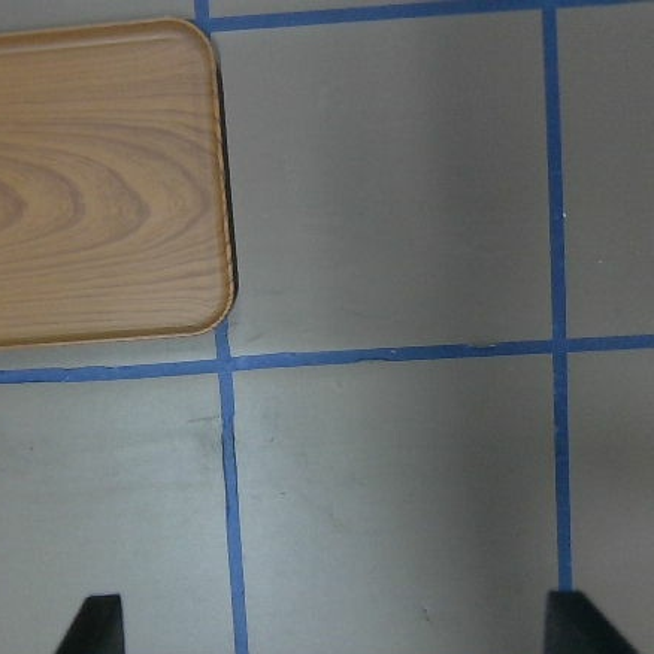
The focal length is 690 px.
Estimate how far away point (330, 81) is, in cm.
48.8
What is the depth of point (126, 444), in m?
0.512
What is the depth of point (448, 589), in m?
0.512
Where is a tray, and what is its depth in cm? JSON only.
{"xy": [11, 190], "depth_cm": 50.0}
